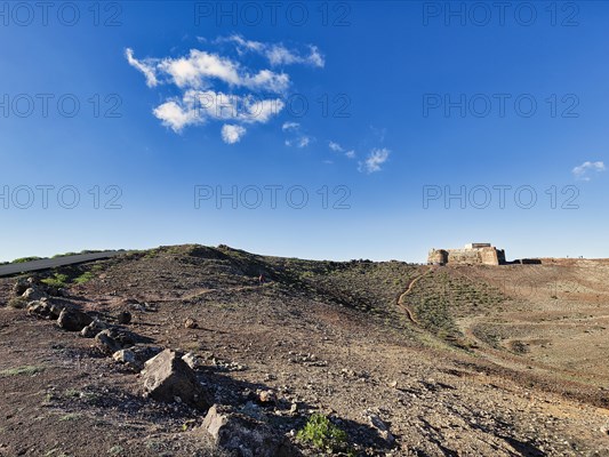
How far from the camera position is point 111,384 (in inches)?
313

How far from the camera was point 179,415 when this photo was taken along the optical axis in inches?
280

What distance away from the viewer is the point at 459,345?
1071 inches

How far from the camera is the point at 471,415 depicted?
36.8 ft

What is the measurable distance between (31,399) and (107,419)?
5.79ft

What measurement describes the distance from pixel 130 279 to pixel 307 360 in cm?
1793

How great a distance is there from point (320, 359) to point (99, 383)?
28.7 ft

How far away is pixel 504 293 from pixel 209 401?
49185 mm

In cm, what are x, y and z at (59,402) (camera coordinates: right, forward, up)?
(-444, 688, -317)

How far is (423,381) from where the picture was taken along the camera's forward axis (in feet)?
45.6

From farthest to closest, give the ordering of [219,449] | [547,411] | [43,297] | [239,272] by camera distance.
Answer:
[239,272] → [43,297] → [547,411] → [219,449]

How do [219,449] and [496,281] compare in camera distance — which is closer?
[219,449]

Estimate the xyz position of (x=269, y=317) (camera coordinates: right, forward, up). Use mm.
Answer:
(-2064, 22019, -5185)

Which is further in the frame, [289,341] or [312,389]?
[289,341]

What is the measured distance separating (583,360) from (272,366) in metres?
24.4

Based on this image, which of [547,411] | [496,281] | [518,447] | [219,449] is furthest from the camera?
[496,281]

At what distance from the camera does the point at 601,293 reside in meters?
45.4

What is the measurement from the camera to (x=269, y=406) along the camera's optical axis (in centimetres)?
909

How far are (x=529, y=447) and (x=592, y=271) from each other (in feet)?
184

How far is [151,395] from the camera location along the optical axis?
7.55 metres

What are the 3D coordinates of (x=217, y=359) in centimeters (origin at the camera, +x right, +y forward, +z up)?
(-290, 1265, -439)

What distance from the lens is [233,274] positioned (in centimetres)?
3418

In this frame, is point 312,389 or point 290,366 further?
point 290,366
